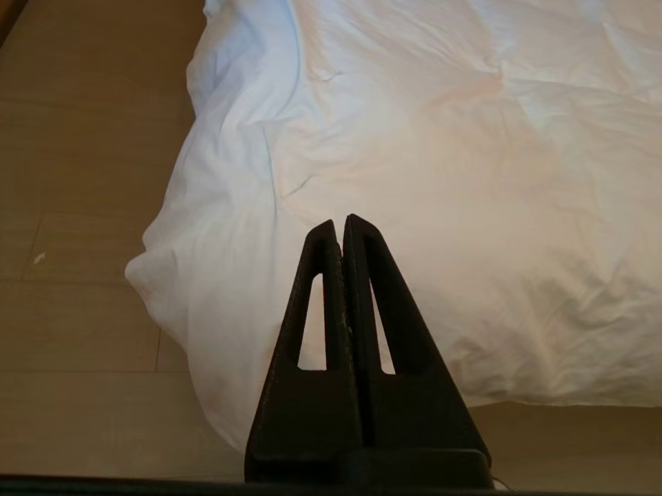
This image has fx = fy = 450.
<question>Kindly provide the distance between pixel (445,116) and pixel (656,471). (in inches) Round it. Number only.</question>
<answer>41</answer>
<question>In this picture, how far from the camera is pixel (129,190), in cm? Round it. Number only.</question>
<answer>110</answer>
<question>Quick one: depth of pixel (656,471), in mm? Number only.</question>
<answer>1076</answer>
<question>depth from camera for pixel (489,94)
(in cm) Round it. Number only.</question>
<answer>66</answer>
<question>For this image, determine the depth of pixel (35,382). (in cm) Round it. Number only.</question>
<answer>79</answer>
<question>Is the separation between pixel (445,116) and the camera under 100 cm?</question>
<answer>Yes</answer>
